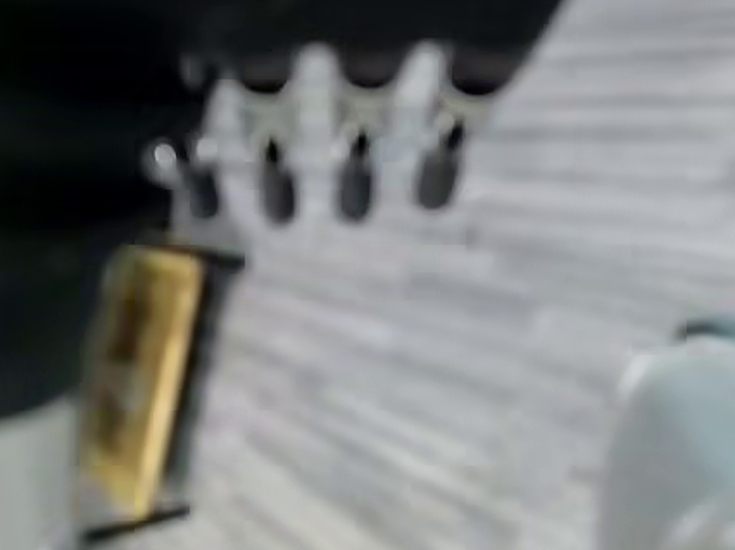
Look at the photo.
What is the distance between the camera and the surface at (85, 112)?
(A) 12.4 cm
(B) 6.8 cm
B
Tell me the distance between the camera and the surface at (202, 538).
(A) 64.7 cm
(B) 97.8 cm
B
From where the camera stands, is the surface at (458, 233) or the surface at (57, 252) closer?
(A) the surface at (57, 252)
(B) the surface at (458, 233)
A
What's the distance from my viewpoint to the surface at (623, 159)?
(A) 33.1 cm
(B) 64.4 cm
B
